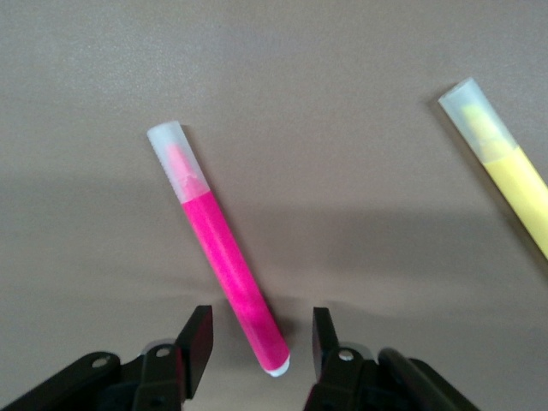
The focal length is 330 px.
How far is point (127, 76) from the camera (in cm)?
15.1
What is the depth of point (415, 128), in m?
0.149
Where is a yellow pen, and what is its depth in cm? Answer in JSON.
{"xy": [501, 162], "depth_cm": 14.1}
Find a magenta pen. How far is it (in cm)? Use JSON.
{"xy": [222, 256], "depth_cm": 15.0}
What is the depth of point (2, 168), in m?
0.160
